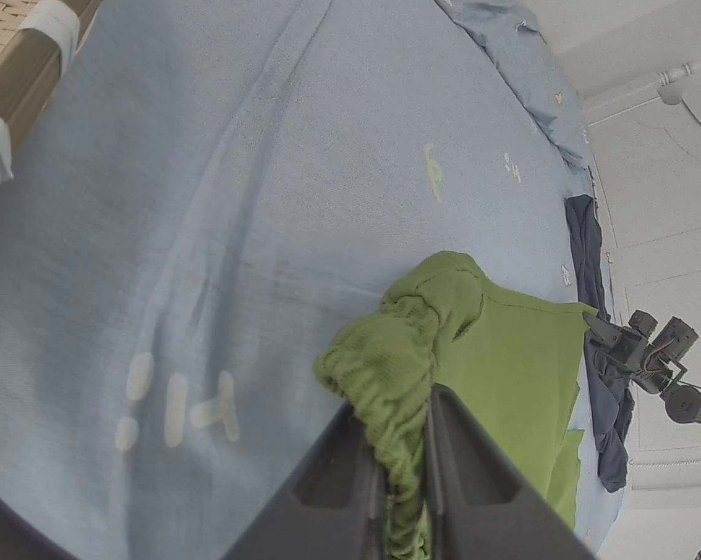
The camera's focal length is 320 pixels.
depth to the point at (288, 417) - 14.0 cm.
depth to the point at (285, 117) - 15.8 cm.
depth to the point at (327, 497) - 5.8 cm.
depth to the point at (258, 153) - 14.6 cm.
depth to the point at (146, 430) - 10.3 cm.
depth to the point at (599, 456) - 47.7 cm.
